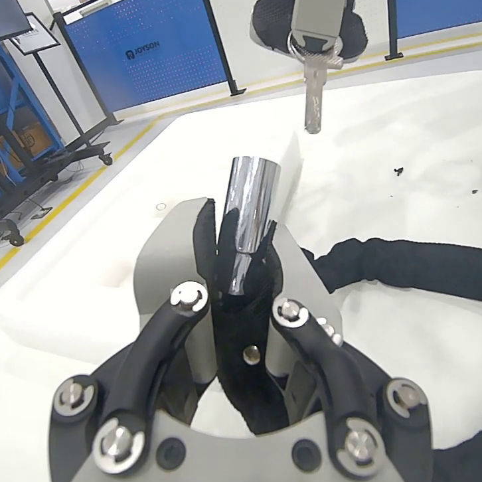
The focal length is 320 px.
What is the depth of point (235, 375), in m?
0.108
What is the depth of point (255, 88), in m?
3.059
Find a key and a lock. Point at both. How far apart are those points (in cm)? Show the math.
Key: at (315, 100), depth ≈ 14.4 cm
Lock: at (250, 194), depth ≈ 11.5 cm
Offset across the image ≈ 5.5 cm
Depth offset = 14.4 − 11.5 = 2.9 cm
Total distance = √(offset across the image² + depth offset²) = √(5.5² + 2.9²) = 6.2 cm
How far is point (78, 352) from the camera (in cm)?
22.5
